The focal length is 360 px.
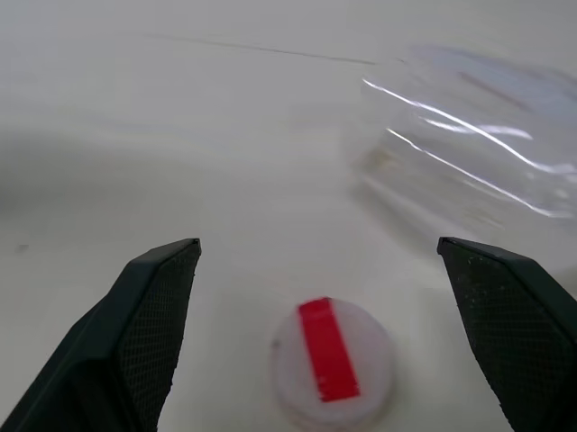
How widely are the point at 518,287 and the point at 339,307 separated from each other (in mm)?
72

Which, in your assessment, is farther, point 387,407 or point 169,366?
point 387,407

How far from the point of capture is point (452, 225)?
0.547 feet

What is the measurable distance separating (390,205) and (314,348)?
9.2 cm

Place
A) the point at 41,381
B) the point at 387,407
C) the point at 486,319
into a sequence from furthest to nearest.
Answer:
the point at 387,407
the point at 486,319
the point at 41,381

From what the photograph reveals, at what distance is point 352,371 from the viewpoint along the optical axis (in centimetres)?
11.5

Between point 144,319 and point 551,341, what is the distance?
0.07m

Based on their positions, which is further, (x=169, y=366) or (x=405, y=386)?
(x=405, y=386)

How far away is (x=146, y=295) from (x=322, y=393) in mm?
75

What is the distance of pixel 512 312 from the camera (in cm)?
7.0

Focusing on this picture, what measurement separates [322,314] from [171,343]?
60 mm

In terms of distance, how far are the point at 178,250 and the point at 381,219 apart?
0.382 feet

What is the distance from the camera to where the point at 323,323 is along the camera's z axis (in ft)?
0.40

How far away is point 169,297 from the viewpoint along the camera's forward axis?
0.251 feet

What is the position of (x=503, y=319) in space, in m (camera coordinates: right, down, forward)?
(0.046, 0.022, 0.072)

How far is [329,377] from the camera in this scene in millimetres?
114

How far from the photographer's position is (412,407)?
0.11 m

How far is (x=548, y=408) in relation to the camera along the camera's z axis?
0.06 metres

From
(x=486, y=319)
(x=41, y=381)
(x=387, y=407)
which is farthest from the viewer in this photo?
(x=387, y=407)

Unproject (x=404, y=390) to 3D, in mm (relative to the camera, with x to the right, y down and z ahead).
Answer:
(39, 56, 112)

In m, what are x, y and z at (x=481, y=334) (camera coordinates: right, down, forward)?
(0.046, 0.027, 0.080)

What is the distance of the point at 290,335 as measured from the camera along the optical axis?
0.416ft
